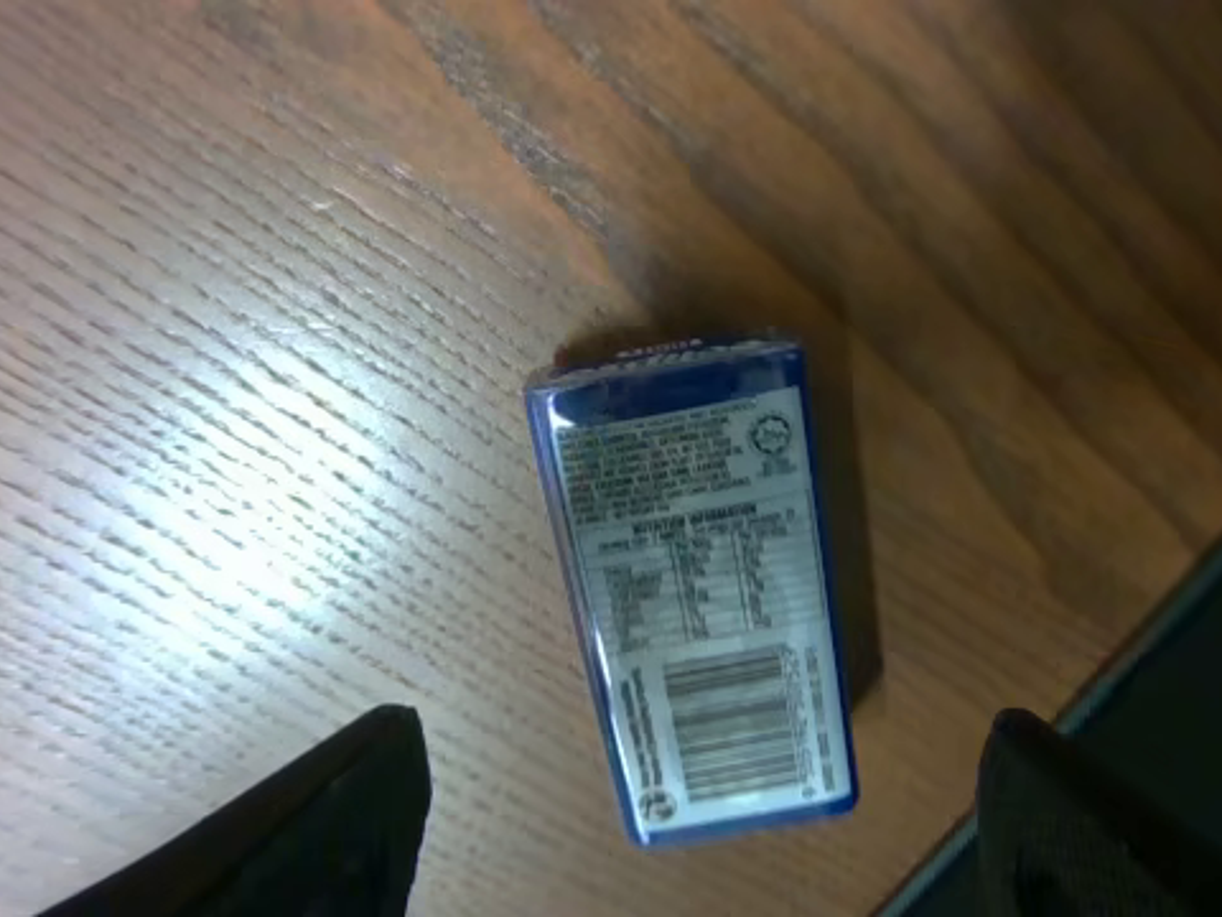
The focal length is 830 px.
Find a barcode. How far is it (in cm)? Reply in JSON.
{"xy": [726, 689], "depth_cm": 12.3}
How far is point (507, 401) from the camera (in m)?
0.133
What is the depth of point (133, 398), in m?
0.129
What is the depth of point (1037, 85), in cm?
12.5
